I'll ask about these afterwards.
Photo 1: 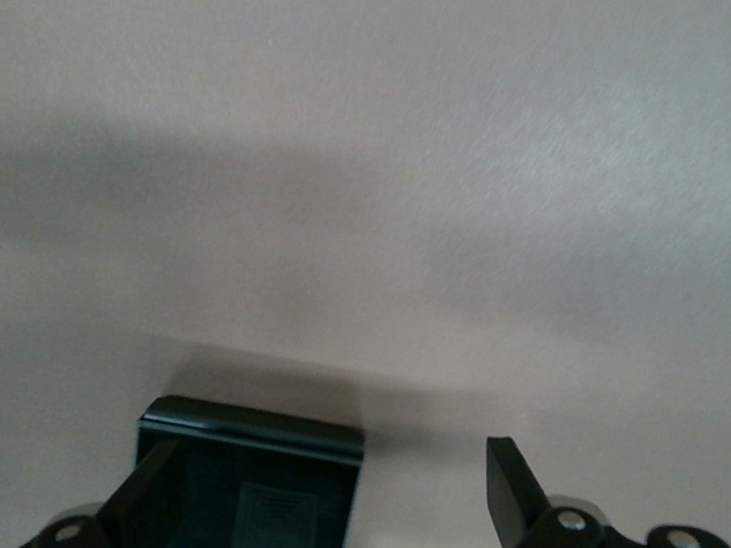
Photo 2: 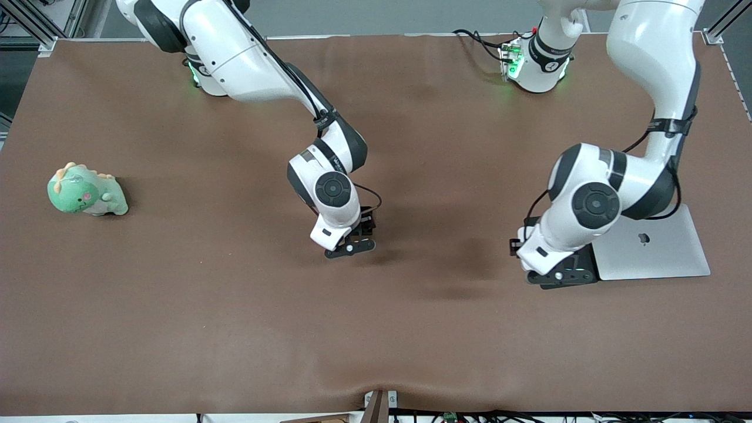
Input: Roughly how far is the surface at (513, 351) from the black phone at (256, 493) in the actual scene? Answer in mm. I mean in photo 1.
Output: 95 mm
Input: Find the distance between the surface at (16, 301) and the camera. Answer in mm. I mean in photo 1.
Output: 167 mm
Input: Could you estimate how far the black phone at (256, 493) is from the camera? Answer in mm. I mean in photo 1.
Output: 163 mm
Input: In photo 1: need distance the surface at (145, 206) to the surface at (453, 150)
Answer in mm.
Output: 98 mm
